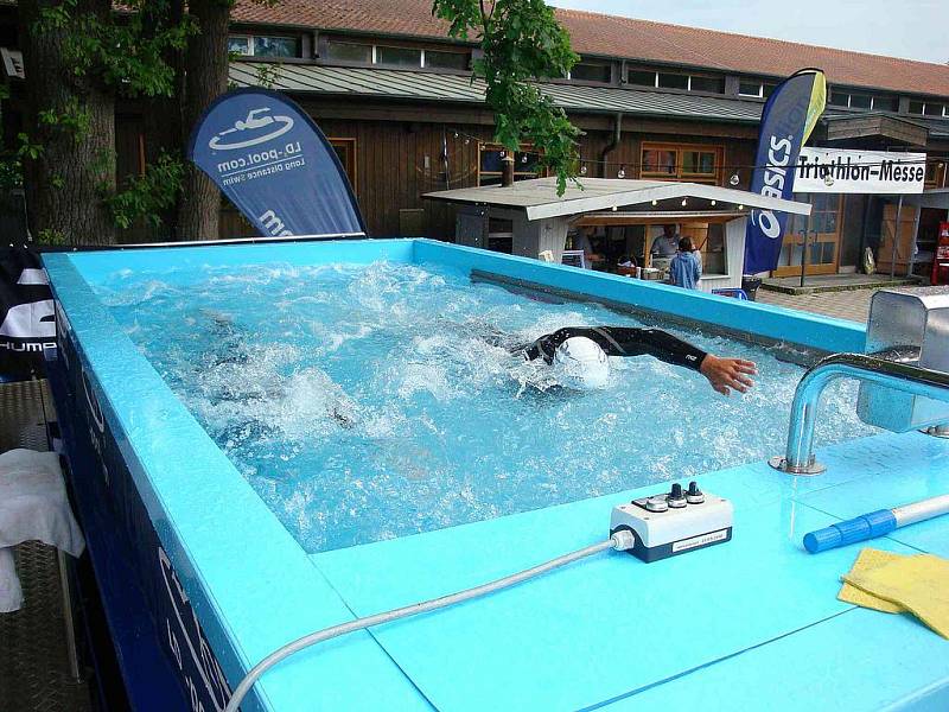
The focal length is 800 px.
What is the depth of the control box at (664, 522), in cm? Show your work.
Edges: (610, 534), (730, 504)
True size ≈ 21.8 cm
Size in pixels = √((730 − 610)² + (534 − 504)²) = 124 px
Depth = focal length × true size ÷ size in pixels = 800 × 21.8 ÷ 124 = 140.6 cm
